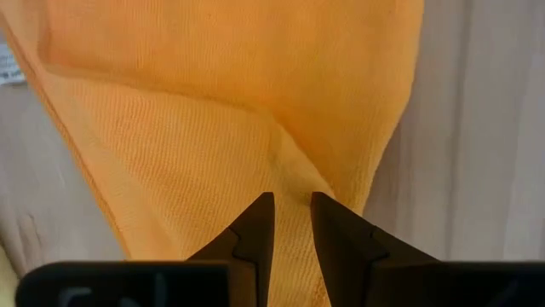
point (x=485, y=21) range from camera - 11.2 centimetres.
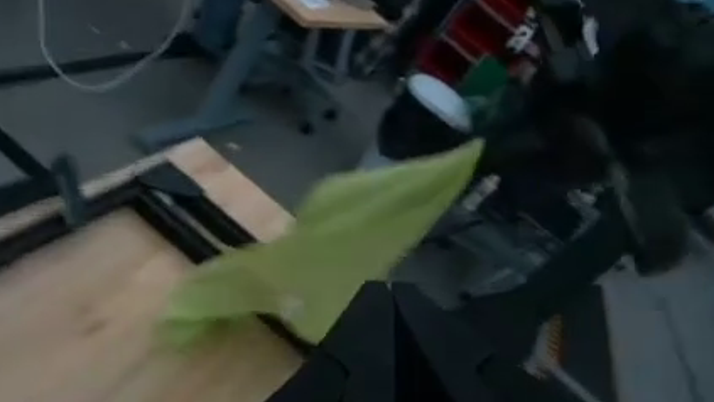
point (x=5, y=392) range from camera - 35.6 centimetres.
